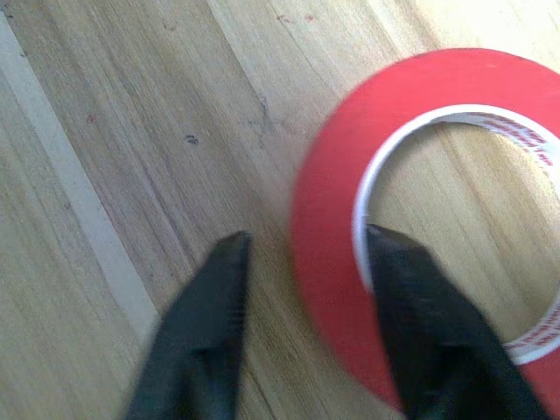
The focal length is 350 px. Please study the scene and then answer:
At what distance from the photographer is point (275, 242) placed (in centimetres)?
11.4

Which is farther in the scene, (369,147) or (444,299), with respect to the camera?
(369,147)

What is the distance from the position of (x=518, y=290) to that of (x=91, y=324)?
0.140 m

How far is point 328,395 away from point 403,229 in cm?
5.9

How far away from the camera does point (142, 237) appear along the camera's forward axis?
0.112 metres

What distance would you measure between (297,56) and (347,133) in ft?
0.122

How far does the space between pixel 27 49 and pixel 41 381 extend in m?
0.108

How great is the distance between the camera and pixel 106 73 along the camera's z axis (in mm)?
115

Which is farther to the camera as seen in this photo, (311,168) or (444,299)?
(311,168)

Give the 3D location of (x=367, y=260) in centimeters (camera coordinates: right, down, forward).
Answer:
(2.4, 1.3, 8.9)

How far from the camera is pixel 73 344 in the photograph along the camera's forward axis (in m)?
0.105

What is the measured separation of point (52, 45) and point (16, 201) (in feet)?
0.178

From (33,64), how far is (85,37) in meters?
0.019

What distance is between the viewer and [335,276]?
9.6 centimetres

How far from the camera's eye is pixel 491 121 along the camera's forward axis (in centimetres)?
11.2

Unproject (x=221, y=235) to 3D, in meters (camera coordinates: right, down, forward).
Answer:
(-0.018, 0.008, 0.113)

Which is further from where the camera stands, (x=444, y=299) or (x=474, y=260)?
(x=474, y=260)

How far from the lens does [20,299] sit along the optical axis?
0.349 feet

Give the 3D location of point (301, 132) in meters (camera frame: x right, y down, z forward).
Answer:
(0.009, -0.027, 0.118)

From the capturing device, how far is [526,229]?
11.8 cm

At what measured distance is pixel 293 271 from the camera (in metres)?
0.112
